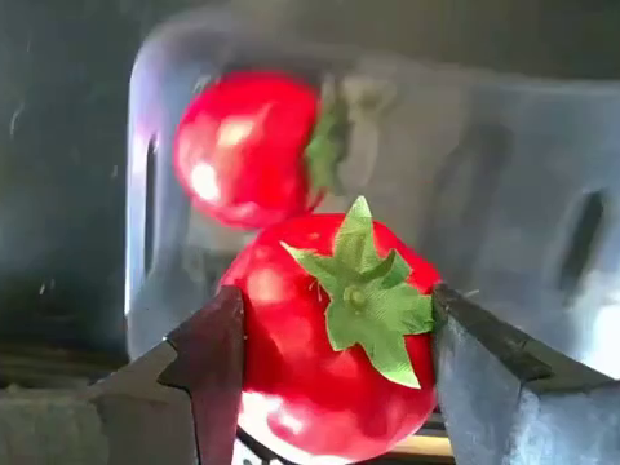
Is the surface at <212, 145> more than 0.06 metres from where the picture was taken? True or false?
True.
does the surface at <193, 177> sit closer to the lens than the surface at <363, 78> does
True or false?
True.
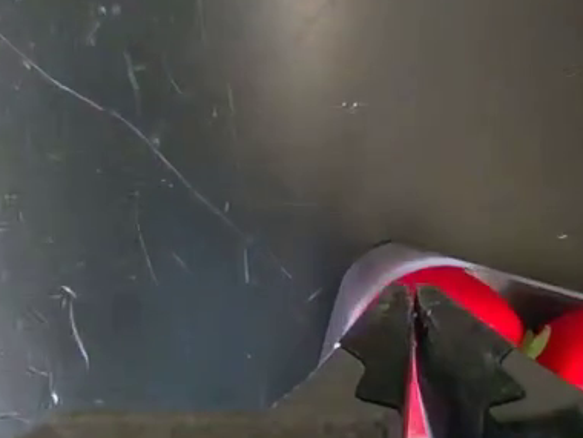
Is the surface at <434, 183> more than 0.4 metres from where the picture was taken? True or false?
False.
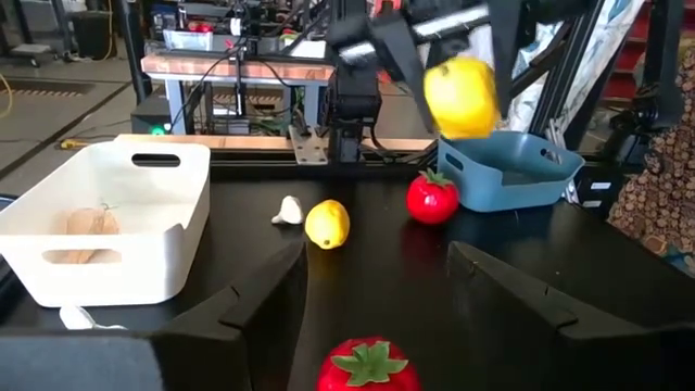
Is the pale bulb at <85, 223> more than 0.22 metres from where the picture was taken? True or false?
True.
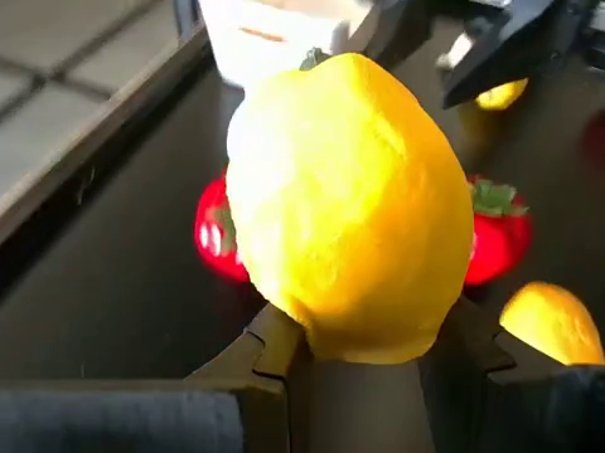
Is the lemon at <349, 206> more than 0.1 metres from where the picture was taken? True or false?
False.
